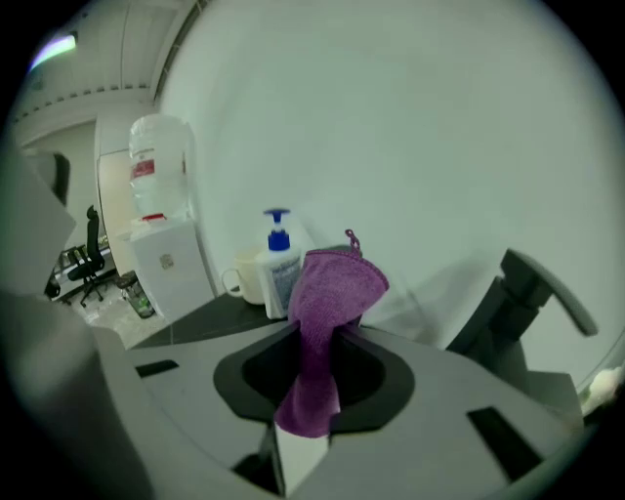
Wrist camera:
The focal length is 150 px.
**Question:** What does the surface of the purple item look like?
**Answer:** It looks soft and fuzzy, like terry or microfibre fabric.

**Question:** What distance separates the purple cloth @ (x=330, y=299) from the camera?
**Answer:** 93 mm

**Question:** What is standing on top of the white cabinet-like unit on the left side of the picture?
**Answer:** A large water bottle

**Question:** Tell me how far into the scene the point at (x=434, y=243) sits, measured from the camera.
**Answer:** 156 mm

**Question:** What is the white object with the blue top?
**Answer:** It is a pump bottle, like one for soap or lotion.

